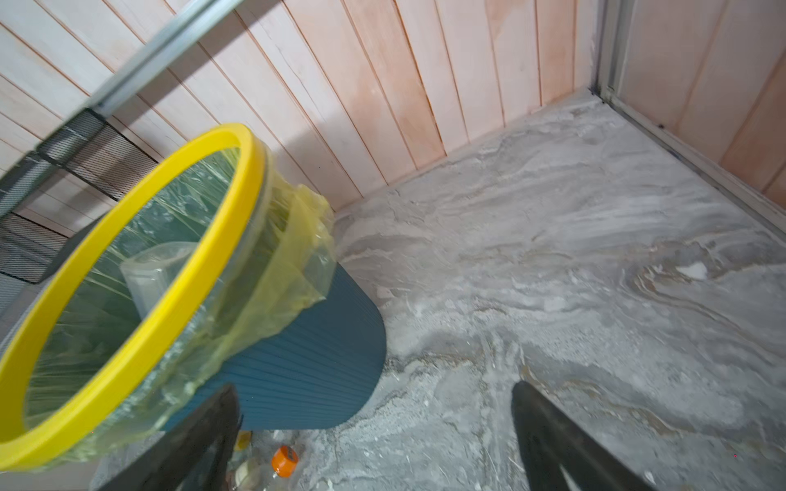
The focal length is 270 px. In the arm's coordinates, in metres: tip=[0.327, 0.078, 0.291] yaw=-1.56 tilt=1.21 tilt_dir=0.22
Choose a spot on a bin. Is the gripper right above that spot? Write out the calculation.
Bin: at (102, 370)
Going straight down, the gripper lands at: (500, 451)
Offset right in the image: about -0.134 m
Offset up in the image: about 0.020 m
Image right, in the arm's axes = (cos(yaw), sin(yaw)) = (cos(-1.56), sin(-1.56)) = (0.011, -1.000)
Image up, in the arm's axes = (-sin(yaw), cos(yaw)) = (1.000, 0.011)
Move = offset right * image right + offset up * image up = -0.134 * (0.011, -1.000) + 0.020 * (1.000, 0.011) = (0.019, 0.134) m
Goal = tip + move = (0.327, 0.078) + (0.019, 0.134) = (0.346, 0.212) m
Length of the move = sqrt(0.019^2 + 0.134^2) = 0.135 m
Lined up (within 0.02 m)? 0.135 >= 0.02, so no
